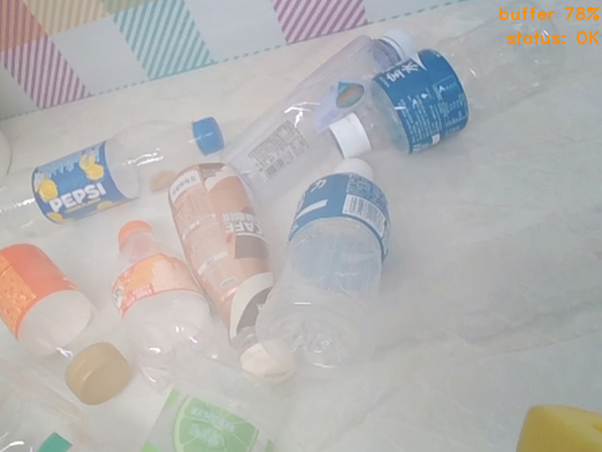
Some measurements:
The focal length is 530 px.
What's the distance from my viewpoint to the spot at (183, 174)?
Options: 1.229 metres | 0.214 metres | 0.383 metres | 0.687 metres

0.383 metres

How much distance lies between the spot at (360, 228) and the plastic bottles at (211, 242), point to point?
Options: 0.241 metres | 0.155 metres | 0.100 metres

0.100 metres

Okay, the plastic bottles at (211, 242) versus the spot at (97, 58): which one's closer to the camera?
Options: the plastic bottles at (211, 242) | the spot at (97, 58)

the plastic bottles at (211, 242)

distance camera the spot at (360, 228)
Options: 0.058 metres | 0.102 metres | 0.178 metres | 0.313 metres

0.313 metres

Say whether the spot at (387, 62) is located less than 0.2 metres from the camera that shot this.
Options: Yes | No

No

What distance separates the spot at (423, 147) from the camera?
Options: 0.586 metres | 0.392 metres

0.392 metres

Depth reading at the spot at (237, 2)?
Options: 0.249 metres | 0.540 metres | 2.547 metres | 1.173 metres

0.540 metres

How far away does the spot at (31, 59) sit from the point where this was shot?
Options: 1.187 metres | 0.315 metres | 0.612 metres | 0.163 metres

0.612 metres

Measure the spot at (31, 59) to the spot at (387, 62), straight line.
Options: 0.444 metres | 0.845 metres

0.444 metres

